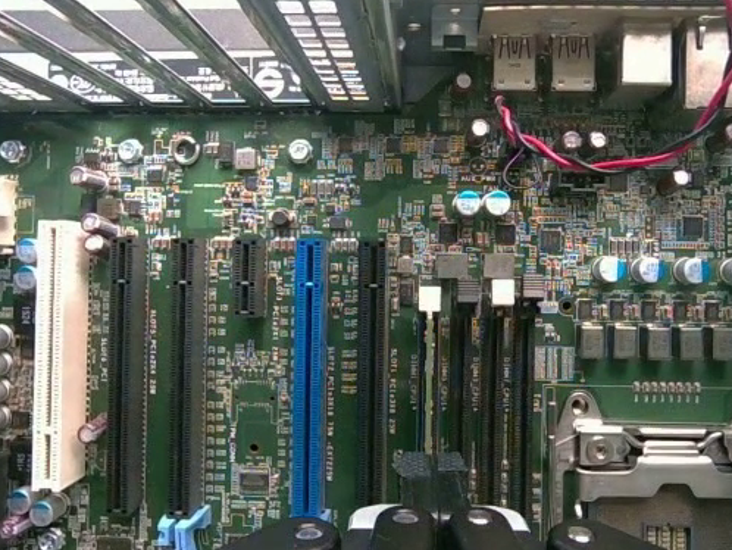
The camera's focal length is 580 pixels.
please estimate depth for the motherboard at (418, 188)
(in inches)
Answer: around 7.6 inches
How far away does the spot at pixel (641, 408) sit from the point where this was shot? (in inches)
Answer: around 7.4 inches
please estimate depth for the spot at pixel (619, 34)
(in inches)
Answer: around 6.3 inches
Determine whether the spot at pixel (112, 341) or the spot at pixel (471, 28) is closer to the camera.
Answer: the spot at pixel (471, 28)
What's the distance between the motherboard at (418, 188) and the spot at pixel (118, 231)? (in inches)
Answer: around 4.1 inches
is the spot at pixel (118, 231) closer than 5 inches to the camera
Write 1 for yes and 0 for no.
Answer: 0
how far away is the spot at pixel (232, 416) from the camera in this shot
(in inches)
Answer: around 7.9 inches
